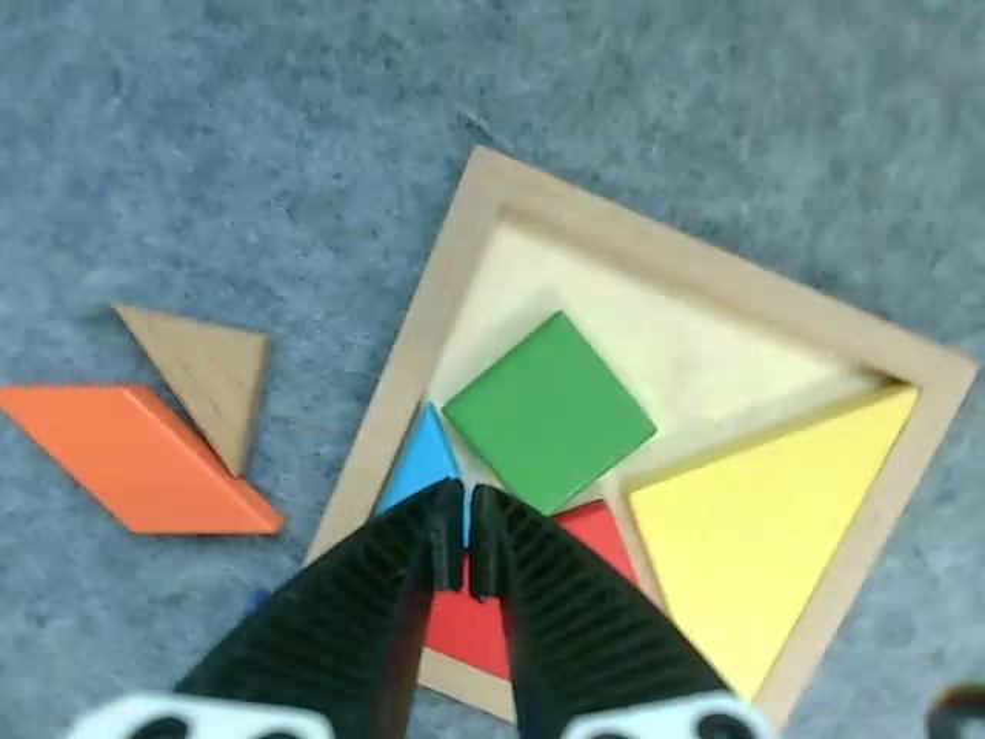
**Question:** What's the actual width across the green square? Answer in millimeters. Just the number.
**Answer:** 35

